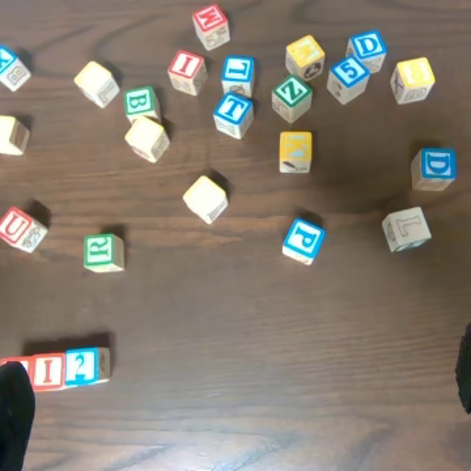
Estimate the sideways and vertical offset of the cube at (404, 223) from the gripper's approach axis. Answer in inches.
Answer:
The in-plane displacement from the gripper axis to the cube at (404, 223) amounts to 5.8 in to the right and 3.0 in down.
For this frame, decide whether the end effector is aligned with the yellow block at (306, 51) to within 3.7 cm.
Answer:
No.
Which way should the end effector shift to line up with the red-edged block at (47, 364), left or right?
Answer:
left
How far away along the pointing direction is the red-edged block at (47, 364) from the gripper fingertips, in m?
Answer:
0.218 m or so.
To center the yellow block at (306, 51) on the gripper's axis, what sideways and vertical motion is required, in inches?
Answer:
The sideways and vertical offset from the gripper's axis to the yellow block at (306, 51) is 2.7 in to the right and 2.4 in up.
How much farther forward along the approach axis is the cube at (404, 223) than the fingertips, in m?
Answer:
Something like 0.277 m.
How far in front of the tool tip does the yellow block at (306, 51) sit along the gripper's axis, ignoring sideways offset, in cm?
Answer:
40.4 cm.
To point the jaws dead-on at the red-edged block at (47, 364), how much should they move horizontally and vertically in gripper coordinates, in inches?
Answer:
It's 6.6 in to the left and 7.4 in down in the gripper's frame.
